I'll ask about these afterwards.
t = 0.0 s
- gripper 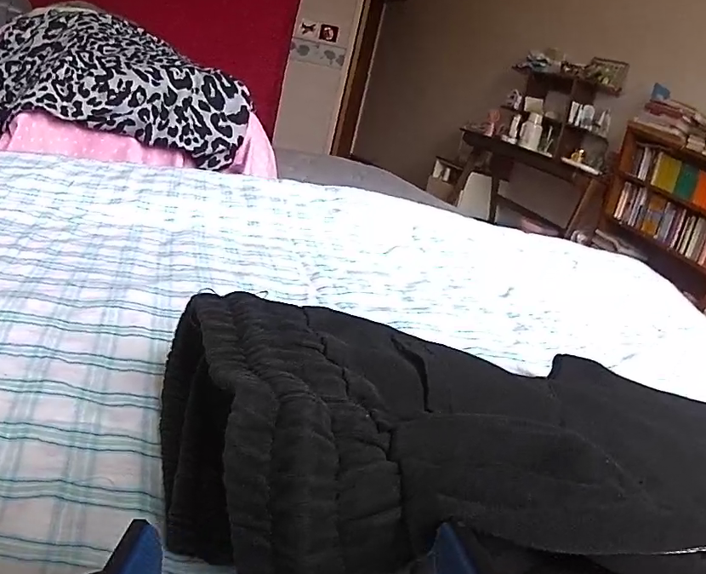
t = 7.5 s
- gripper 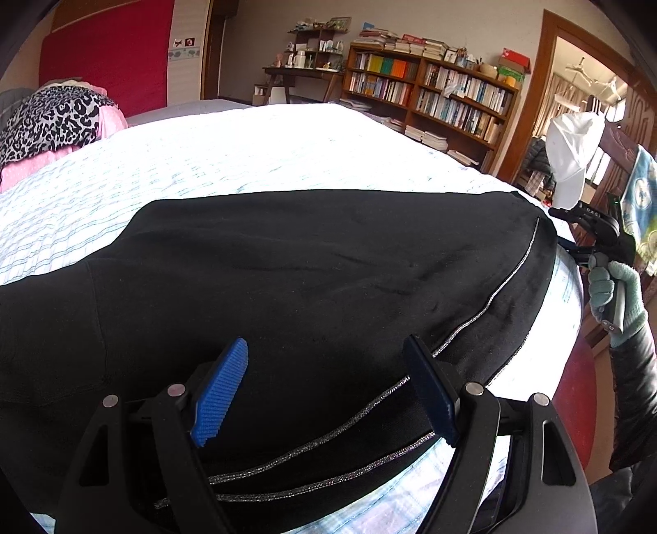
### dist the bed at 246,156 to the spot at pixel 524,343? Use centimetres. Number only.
43.5

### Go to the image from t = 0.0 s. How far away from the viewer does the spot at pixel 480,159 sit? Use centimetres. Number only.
372.1

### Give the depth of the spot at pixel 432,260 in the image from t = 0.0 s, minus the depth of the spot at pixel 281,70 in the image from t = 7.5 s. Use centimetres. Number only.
-165.4

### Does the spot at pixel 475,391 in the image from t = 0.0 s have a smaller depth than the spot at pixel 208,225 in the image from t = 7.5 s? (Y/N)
N

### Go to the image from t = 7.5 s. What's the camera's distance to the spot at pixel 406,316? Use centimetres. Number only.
16.3

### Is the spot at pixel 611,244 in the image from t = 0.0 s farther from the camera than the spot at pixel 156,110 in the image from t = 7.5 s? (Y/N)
Y

